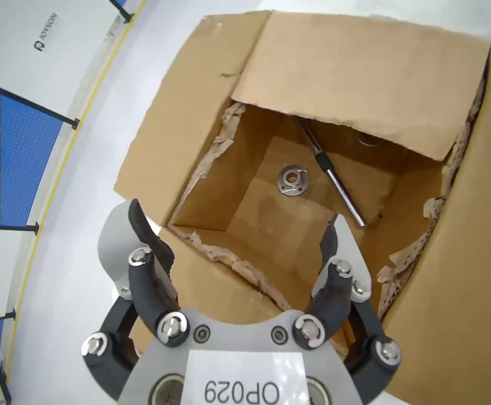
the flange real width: 2 inches
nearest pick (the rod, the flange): the rod
